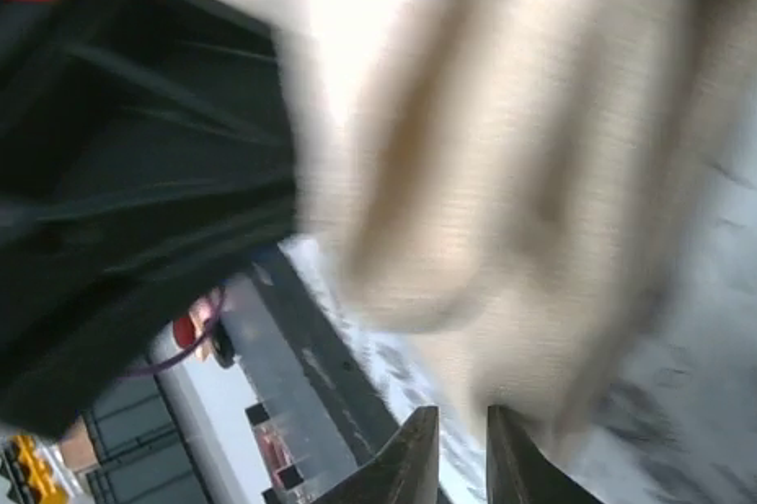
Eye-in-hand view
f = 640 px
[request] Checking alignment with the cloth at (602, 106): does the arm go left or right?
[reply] right
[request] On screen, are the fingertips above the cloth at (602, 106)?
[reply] no
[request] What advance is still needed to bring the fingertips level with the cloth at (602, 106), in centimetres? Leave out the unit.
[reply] 0.8
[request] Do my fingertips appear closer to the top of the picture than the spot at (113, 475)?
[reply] yes
